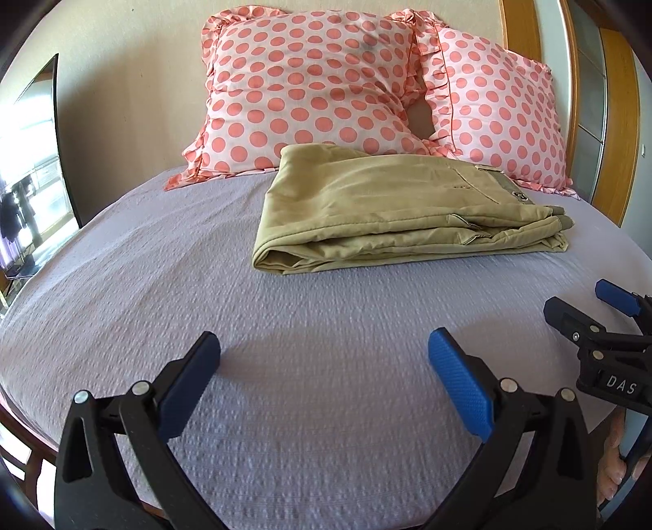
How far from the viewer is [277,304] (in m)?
0.14

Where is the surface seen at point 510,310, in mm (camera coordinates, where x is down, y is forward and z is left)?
(28, 124, -117)

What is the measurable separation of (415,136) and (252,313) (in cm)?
44.3

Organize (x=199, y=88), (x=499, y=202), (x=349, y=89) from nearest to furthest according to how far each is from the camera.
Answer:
(x=499, y=202) → (x=349, y=89) → (x=199, y=88)

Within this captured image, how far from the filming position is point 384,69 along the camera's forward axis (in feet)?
1.24

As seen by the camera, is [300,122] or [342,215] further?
[300,122]

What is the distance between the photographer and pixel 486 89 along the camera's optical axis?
32.5 centimetres

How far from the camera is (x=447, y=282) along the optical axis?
0.487ft

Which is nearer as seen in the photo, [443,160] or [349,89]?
[443,160]

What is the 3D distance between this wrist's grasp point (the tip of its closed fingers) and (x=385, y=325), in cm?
3.2

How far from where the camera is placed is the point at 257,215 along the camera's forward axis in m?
0.23

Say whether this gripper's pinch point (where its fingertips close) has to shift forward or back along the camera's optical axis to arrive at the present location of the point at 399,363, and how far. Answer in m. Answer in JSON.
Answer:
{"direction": "back", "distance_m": 0.027}

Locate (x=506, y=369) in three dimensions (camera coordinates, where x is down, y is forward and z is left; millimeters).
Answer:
(51, 92, -90)

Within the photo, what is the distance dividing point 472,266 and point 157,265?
9.53 inches

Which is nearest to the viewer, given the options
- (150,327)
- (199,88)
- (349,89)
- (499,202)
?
(150,327)

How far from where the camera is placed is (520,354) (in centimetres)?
9.8

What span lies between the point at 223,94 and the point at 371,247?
16.47 inches

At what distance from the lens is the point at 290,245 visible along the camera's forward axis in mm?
144

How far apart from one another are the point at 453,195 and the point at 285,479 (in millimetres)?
248

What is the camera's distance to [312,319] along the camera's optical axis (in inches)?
5.00

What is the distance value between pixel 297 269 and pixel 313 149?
0.21 metres

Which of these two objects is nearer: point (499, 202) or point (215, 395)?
point (215, 395)

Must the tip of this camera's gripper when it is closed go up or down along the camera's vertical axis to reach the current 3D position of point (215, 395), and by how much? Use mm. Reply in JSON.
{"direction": "down", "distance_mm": 21}

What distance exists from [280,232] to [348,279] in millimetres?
50

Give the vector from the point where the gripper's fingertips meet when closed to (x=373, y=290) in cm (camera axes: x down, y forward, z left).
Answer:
(-2.1, 1.4, -2.8)

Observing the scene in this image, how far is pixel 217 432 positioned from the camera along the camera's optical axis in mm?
76

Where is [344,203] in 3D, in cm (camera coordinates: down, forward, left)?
(-5.1, 19.7, -1.6)
